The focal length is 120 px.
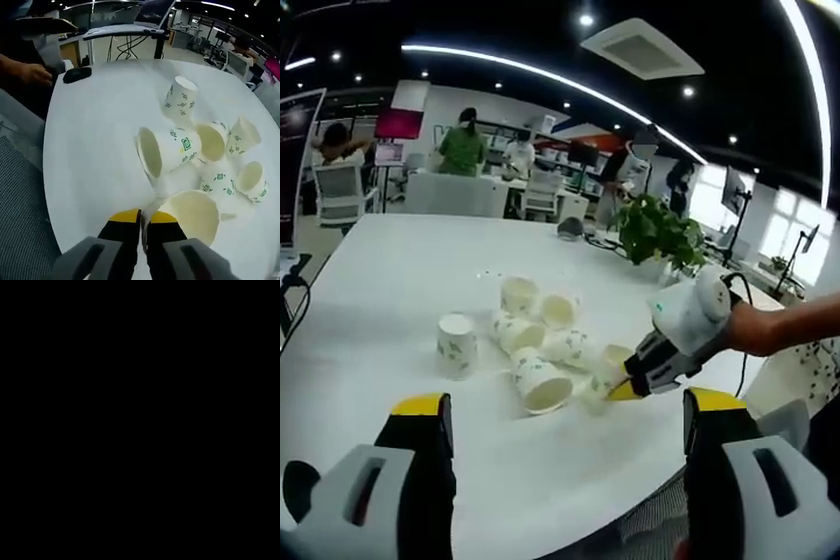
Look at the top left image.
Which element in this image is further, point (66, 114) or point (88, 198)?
point (66, 114)

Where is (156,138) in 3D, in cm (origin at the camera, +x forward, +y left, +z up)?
(15.1, -2.0, 0.2)

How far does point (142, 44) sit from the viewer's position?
120.81 inches

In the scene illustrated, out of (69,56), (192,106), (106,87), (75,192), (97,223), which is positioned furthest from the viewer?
(69,56)

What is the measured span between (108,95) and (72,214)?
0.268 metres

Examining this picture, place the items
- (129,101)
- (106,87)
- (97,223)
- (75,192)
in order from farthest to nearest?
(106,87)
(129,101)
(75,192)
(97,223)

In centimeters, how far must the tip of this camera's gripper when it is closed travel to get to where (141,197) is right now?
5.3

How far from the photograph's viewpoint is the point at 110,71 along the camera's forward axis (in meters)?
0.369

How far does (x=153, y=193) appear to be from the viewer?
0.176 metres

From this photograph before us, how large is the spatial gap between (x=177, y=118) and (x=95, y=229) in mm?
259

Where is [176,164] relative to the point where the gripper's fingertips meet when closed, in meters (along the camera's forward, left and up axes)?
(0.038, -0.036, 0.032)

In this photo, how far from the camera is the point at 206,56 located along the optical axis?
3296 millimetres

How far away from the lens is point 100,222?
142mm

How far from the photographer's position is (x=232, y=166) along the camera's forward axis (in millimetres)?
219

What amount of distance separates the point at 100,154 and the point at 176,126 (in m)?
0.166

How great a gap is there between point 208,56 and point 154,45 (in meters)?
2.079

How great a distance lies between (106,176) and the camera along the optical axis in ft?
0.598

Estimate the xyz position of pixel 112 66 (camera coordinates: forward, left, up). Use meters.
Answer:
(0.393, 0.101, 0.278)

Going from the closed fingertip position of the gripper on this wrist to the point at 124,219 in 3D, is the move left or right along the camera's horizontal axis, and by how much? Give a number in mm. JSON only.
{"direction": "left", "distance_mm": 26}

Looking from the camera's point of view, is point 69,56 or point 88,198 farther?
point 69,56

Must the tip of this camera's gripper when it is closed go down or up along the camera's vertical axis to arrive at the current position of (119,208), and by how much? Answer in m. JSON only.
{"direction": "down", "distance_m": 0.034}

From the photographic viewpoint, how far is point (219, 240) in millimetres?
131

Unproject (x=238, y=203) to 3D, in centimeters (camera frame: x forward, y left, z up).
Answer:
(17.1, -20.9, -13.0)

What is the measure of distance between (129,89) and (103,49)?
318.2 centimetres

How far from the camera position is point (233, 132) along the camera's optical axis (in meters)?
0.201

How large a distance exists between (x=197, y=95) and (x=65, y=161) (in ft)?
1.304

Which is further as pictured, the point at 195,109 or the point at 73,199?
the point at 195,109
